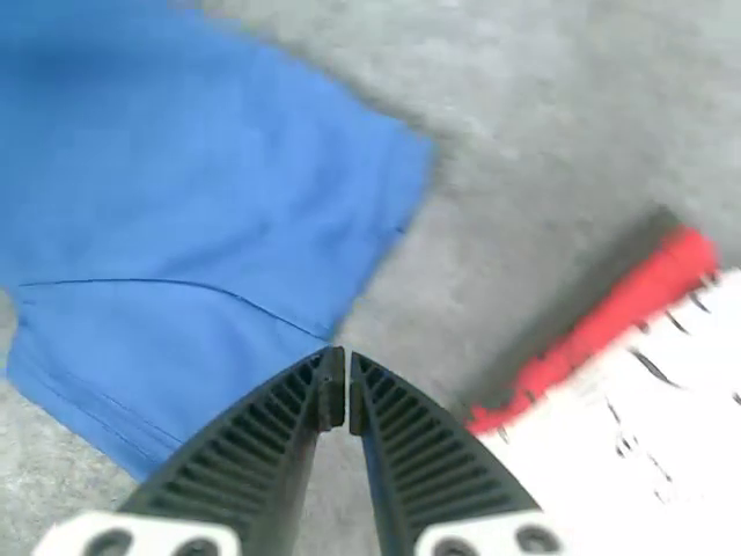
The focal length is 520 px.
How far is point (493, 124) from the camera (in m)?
0.261
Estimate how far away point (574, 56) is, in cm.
26.1
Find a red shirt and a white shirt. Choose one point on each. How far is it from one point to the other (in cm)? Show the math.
Red shirt: pixel (631, 306), depth ≈ 25.5 cm
White shirt: pixel (648, 453), depth ≈ 24.7 cm
Offset across the image ≈ 6.9 cm
Depth offset = 25.5 - 24.7 = 0.8 cm
Straight-line distance = sqrt(offset across the image^2 + depth offset^2) = sqrt(6.9^2 + 0.8^2) = 6.9 cm
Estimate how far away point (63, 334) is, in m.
0.246
